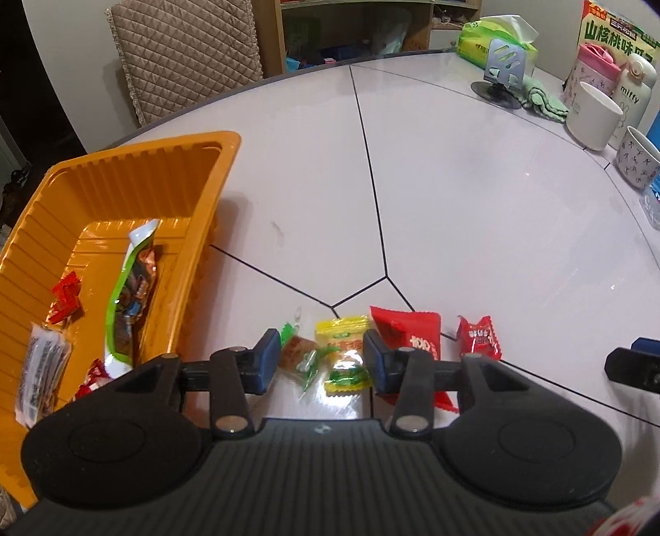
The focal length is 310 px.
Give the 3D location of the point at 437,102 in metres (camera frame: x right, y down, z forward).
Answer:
(0.153, -0.212, 0.352)

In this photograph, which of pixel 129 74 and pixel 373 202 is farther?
pixel 129 74

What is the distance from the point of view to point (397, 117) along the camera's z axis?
326 mm

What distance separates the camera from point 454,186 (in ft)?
0.855

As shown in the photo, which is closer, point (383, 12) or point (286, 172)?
point (286, 172)

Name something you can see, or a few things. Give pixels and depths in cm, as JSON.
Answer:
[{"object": "yellow packet", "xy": [343, 355], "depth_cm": 16.7}, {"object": "orange tray", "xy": [206, 194], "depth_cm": 16.7}, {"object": "table", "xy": [474, 215], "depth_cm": 24.1}, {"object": "green-ended candy", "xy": [298, 356], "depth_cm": 16.2}]

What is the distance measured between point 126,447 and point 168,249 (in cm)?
20.6

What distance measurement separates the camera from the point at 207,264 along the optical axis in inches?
8.69

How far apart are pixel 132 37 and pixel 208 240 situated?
857mm

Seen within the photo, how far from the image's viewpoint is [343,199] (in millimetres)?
253

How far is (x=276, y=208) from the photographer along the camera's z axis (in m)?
0.250

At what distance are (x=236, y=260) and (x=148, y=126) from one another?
292 mm

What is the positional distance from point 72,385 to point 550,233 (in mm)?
426

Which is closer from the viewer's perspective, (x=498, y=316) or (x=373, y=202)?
(x=498, y=316)

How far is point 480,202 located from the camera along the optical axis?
0.249 meters

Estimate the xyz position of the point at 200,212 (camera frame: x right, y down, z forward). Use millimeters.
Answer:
(-67, -27, 160)

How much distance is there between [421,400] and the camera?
0.069m

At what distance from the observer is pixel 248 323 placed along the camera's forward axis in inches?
7.68
